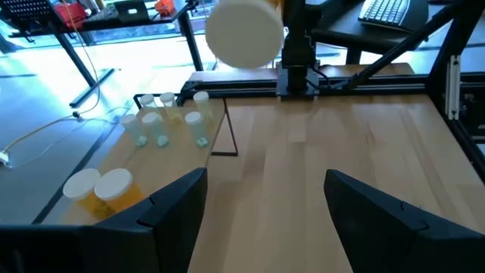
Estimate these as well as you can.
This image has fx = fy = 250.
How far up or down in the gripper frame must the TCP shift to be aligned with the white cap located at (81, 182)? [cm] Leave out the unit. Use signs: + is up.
-10.8
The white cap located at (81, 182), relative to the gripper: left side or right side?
left
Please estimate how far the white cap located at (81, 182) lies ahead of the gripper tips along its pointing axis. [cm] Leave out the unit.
18.6
